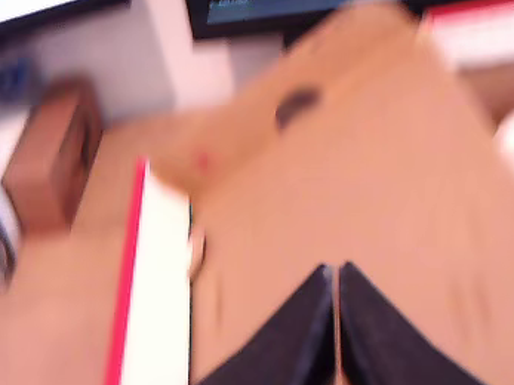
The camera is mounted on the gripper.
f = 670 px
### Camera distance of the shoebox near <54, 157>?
About 46.6cm.

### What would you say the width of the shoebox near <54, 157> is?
Looks like 5.8cm.

